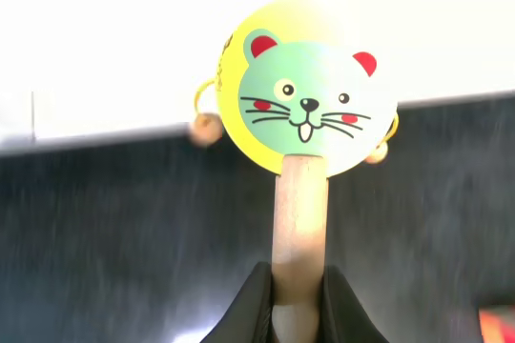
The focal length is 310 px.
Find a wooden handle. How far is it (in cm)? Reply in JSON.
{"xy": [301, 182], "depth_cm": 8.3}
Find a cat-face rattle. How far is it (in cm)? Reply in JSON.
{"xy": [305, 105], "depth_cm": 8.3}
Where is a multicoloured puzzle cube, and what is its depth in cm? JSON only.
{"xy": [513, 324], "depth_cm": 25.1}
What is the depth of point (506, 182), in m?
0.311
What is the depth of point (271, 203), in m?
0.271
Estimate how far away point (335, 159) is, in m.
0.085
